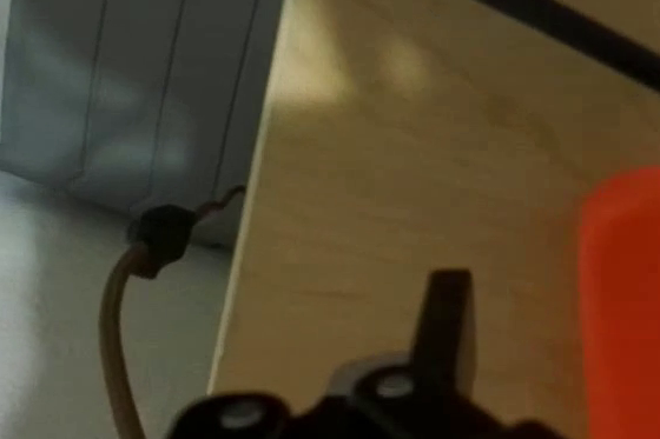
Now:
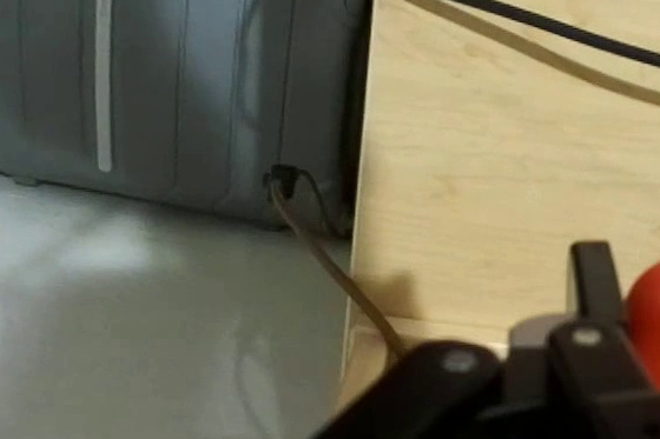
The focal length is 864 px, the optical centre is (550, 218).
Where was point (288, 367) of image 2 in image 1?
out of view
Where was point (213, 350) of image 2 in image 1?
[94, 401]
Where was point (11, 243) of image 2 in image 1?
out of view
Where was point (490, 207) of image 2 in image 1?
hidden
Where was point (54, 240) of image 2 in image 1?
out of view
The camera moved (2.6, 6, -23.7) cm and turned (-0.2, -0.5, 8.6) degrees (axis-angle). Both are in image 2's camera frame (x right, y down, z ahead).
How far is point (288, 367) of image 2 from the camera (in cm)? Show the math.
Same point in image 1: out of view, so can't triangulate
Depth ≈ 99.2 cm
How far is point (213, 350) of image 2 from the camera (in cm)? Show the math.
Same point in image 1: (94, 401)
Lens distortion: small
Corrected for the turn = (94, 401) rotated by (0.2, 0.5, -8.6) degrees = (136, 462)
Shift in y = 462 - 350 = 112 px
Pixels from centre = 462 - 218 = 244 px
Depth = (focal length · move down - pixels from centre · move ahead) / shift = (864 · 6 - 244 · (-23.7)) / 112 = (5184 - (-5782.8)) / 112 = 10966.8 / 112 = 97.9 cm
